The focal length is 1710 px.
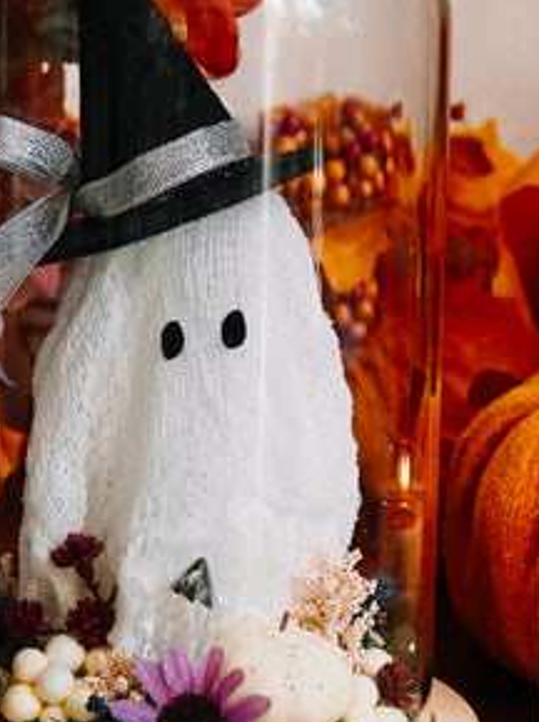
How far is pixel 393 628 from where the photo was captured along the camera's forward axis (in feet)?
2.22

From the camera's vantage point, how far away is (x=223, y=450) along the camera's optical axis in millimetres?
591

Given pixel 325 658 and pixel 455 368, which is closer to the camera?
pixel 325 658

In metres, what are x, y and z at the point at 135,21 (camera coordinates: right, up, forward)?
(-0.05, 0.12, 0.59)

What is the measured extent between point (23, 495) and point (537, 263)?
1.51ft

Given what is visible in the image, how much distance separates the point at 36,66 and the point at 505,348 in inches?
14.3

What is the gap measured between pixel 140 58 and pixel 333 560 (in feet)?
0.62

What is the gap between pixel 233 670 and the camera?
57 cm

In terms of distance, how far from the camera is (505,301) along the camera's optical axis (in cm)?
94

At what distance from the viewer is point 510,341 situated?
0.94 metres

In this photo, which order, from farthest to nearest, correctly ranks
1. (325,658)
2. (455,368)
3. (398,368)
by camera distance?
(455,368) > (398,368) > (325,658)

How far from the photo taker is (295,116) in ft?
2.05

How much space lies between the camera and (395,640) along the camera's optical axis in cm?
67

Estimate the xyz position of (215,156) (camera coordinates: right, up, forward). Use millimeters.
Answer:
(-18, 70, 585)

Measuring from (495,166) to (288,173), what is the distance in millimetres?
396

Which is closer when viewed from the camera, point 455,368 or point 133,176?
point 133,176

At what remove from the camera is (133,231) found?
1.94 feet

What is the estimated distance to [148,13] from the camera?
59 cm

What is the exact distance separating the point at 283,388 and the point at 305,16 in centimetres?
14

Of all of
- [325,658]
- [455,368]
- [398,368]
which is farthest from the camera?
[455,368]

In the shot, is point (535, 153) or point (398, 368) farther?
point (535, 153)

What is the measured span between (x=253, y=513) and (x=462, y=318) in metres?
0.37

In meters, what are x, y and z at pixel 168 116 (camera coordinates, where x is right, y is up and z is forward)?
(-0.03, 0.08, 0.59)
